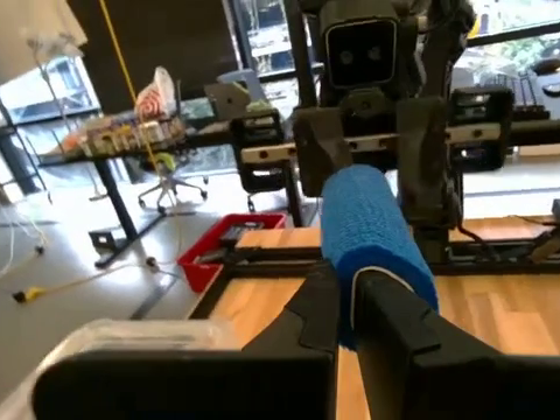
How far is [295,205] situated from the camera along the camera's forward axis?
2.50m

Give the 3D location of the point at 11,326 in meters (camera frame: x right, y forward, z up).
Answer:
(-1.633, 2.361, -0.707)

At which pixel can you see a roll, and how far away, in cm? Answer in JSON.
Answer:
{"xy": [368, 222], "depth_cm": 11.3}

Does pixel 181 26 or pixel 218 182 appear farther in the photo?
pixel 218 182

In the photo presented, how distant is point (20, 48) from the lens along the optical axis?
365.9 centimetres

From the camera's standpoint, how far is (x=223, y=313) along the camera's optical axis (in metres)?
0.65

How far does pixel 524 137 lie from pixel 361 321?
921 mm

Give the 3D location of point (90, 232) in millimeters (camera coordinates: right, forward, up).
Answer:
(-1502, 3073, -181)

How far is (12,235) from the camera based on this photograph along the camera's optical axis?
373.1cm

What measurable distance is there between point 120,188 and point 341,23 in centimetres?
393.3

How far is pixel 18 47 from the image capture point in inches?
144.04

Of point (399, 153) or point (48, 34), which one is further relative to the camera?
point (48, 34)

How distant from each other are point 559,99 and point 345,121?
36.47 inches

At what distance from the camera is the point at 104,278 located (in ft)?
8.66

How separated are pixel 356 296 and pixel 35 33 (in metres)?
4.45

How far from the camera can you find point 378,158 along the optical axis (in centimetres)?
25.3

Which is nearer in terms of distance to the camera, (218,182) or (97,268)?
(97,268)

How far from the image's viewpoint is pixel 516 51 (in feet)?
8.90
